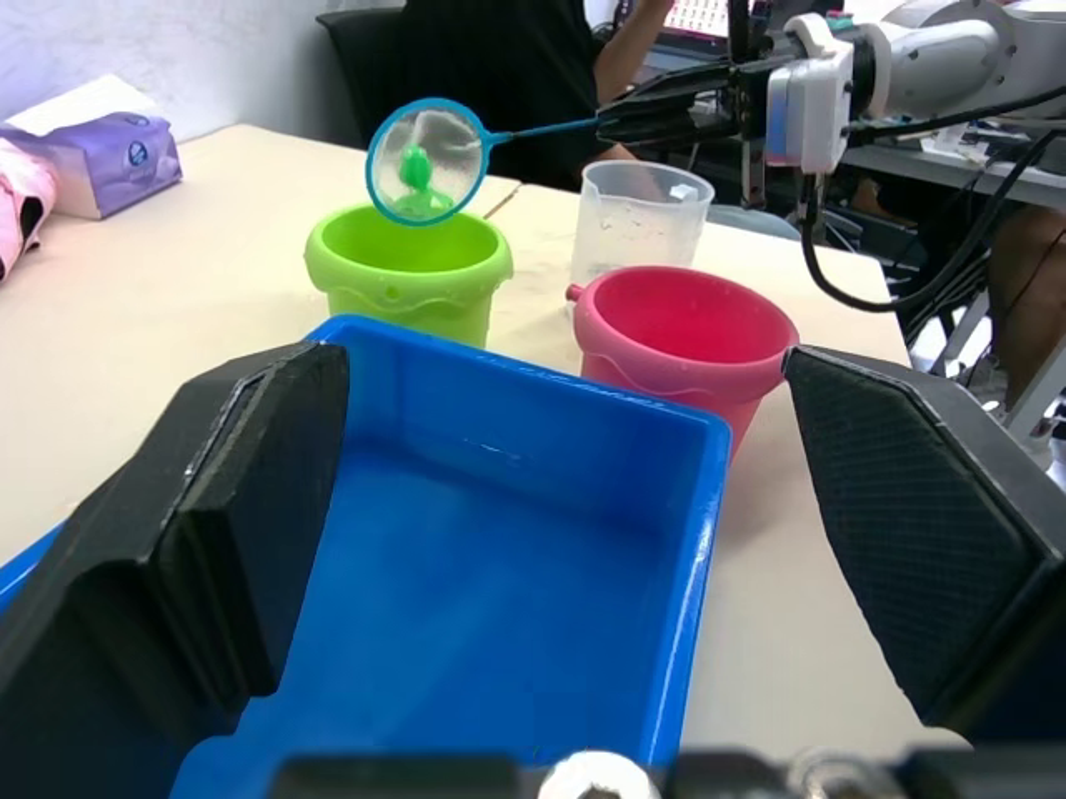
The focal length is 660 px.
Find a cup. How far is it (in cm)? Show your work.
Pixel: (642, 215)
Edge pixels: (579, 218), (699, 234)
Size in pixels = √((699 - 579)² + (234 - 218)²) = 121 px
Real size ≈ 7.7 cm
Distance = focal length × real size / size in pixels = 660 × 7.7 / 121 = 42.0 cm
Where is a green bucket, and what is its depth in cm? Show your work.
Pixel: (430, 278)
Edge pixels: (307, 243), (497, 286)
Size in pixels = √((497 - 307)² + (286 - 243)²) = 195 px
Real size ≈ 10.1 cm
Distance = focal length × real size / size in pixels = 660 × 10.1 / 195 = 34.2 cm
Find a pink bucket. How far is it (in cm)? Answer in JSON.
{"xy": [687, 337], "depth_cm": 36.5}
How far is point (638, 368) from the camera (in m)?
0.29
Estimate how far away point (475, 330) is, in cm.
35.3
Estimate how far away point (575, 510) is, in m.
0.30
